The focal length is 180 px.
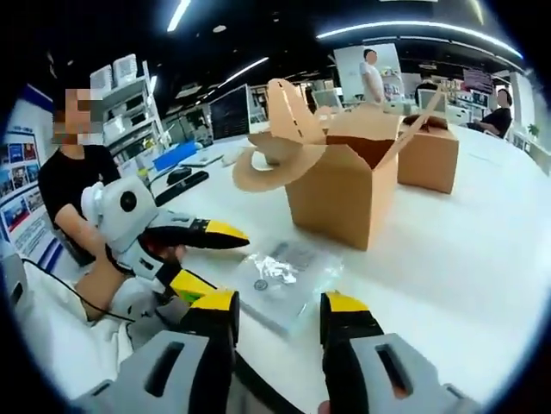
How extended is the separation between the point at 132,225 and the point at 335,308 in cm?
20.1

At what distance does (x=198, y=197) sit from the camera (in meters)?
0.37

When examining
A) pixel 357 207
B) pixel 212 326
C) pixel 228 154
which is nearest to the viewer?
pixel 212 326

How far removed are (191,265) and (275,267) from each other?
0.366 ft

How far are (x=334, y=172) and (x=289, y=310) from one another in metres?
0.11

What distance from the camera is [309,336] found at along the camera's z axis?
105 millimetres

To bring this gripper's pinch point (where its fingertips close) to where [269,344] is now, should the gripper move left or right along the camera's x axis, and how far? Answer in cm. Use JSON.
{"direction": "left", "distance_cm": 1.9}

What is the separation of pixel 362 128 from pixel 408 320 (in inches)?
8.27

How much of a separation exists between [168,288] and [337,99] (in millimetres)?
2881

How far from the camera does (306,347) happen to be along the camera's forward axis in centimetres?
9.9

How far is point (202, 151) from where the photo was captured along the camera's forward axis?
862 millimetres

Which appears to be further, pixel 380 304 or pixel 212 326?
pixel 380 304

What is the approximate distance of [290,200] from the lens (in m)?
0.20

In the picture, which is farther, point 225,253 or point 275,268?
point 225,253

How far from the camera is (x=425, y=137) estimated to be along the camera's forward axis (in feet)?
0.55

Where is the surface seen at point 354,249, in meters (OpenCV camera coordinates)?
(0.073, 0.040, 0.162)

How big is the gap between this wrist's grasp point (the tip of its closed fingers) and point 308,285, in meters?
0.02

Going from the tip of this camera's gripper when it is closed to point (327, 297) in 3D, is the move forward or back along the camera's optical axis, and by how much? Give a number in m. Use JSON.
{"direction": "back", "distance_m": 0.032}

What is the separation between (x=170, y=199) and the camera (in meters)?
0.41

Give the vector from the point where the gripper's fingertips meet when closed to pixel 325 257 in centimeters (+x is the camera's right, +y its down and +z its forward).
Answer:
(3.1, -1.0, 3.0)

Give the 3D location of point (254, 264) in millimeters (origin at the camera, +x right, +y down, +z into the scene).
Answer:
(-23, 53, 165)

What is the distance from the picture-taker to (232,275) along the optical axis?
0.547 ft

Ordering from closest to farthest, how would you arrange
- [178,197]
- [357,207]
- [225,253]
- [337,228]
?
[357,207]
[337,228]
[225,253]
[178,197]

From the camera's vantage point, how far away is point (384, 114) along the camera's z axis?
0.18 metres

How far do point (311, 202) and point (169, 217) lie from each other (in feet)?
0.55

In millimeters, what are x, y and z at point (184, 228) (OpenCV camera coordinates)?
(-104, 22, 181)
